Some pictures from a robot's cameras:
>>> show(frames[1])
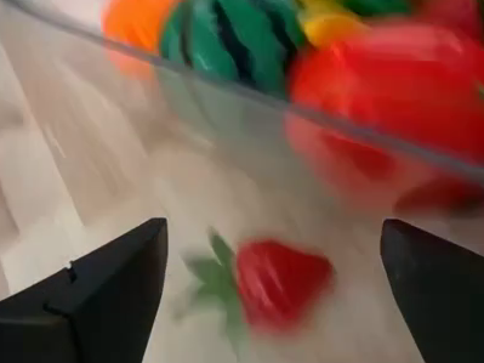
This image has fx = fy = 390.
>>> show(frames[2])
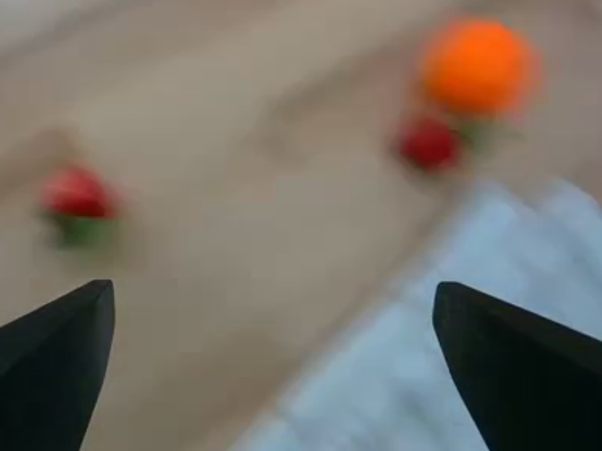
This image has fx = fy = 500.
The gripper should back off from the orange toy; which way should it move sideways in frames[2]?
left
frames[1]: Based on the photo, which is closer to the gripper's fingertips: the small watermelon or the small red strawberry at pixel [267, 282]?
small red strawberry
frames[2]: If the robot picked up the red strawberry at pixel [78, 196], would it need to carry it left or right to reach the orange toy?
right
